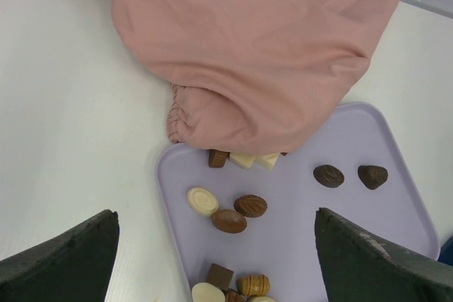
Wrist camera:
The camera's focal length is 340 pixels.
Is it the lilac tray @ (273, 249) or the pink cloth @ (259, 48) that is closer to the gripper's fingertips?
lilac tray
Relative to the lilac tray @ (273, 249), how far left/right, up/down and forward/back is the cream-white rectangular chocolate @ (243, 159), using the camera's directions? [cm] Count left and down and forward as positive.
+3.3, -9.9, +0.7
